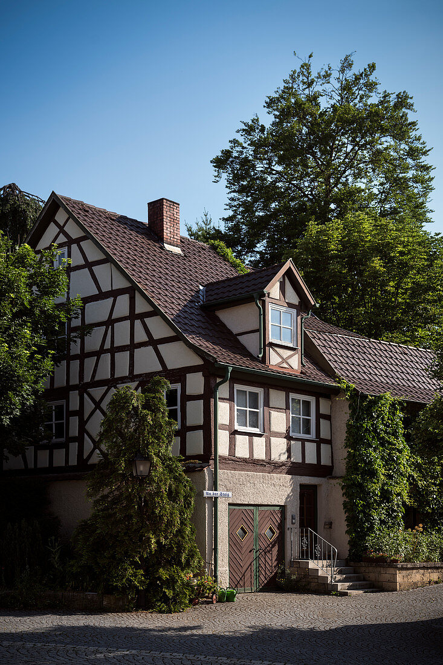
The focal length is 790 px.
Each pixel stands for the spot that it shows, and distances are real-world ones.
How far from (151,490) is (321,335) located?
9.18 metres

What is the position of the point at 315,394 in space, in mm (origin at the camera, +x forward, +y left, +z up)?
(21094, -2515, -1663)

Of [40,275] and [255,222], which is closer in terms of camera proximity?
[40,275]

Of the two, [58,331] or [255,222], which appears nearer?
[58,331]

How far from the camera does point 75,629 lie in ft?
42.1

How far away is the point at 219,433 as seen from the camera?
1816 centimetres

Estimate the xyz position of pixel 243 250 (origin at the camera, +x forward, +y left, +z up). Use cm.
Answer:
(4078, -116, 425)

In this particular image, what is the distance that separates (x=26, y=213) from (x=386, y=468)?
14768 millimetres

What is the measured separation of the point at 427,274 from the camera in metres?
34.3

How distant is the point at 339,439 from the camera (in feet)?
69.7

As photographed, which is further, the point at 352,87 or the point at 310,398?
the point at 352,87

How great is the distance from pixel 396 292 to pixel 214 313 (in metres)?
15.7

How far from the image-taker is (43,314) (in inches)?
779

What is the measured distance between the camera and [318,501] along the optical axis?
20.8m

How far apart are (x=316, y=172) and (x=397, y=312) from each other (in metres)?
8.69

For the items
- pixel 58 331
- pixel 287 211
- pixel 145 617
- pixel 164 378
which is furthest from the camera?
pixel 287 211

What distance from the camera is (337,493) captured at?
2058cm

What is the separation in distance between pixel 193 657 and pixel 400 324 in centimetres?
2580

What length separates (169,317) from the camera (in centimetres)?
1898

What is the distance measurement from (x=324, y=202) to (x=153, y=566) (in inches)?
1032

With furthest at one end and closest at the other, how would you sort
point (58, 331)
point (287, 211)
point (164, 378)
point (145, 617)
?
point (287, 211), point (58, 331), point (164, 378), point (145, 617)

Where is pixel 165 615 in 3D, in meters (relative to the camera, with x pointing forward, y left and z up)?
(14.61, 1.05, -5.25)

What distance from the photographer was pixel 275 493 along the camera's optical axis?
1931 centimetres
